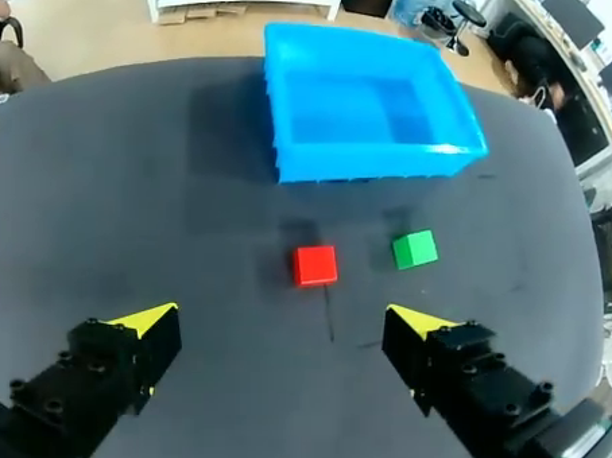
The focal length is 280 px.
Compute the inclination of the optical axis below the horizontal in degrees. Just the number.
70
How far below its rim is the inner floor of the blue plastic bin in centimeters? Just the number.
6.7
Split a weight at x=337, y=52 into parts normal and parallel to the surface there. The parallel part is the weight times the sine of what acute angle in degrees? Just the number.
85
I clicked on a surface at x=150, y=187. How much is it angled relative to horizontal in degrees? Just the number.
0
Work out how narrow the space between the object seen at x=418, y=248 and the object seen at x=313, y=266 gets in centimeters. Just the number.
7.0
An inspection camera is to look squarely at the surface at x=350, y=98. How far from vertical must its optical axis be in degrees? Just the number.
2
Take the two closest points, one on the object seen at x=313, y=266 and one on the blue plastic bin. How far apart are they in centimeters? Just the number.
6.3
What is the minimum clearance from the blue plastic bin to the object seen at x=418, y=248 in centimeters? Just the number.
6.0
